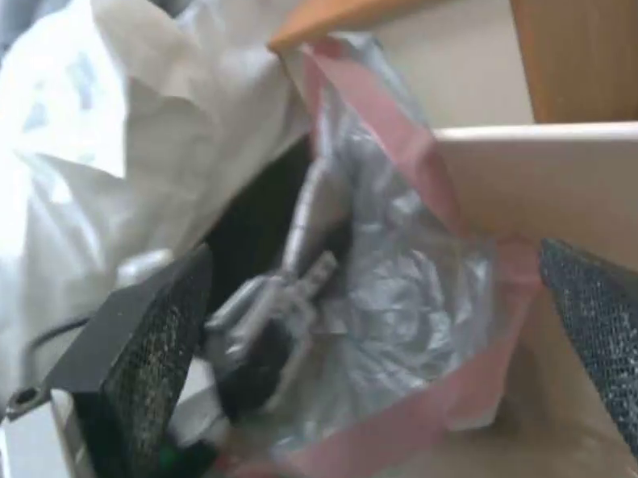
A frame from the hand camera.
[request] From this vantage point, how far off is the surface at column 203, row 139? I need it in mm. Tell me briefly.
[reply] 429 millimetres or so.
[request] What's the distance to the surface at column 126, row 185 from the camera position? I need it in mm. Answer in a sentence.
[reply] The depth is 387 millimetres.
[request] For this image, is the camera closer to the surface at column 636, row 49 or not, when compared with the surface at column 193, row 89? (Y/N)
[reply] N
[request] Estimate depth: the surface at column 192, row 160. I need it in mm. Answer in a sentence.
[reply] That's 426 millimetres.
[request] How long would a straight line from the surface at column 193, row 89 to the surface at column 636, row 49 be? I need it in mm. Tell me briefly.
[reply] Looks like 668 millimetres.
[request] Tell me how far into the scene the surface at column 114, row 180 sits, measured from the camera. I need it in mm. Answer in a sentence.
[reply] Its depth is about 382 millimetres.
